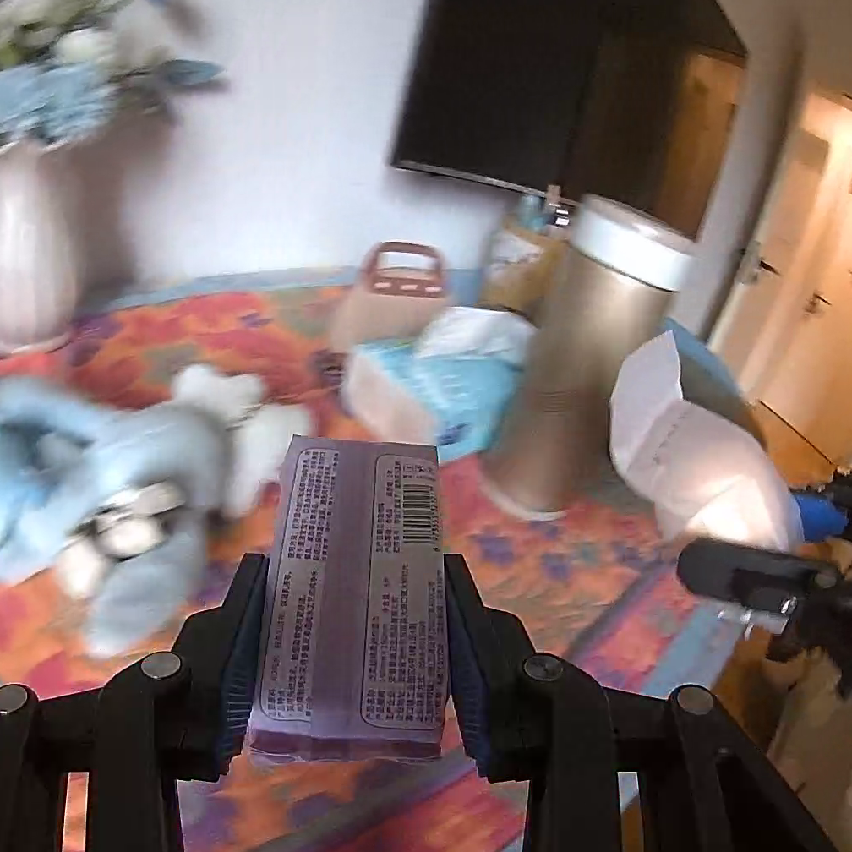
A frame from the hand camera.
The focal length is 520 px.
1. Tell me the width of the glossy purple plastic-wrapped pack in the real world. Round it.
4 cm
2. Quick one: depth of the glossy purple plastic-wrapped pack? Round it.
9 cm
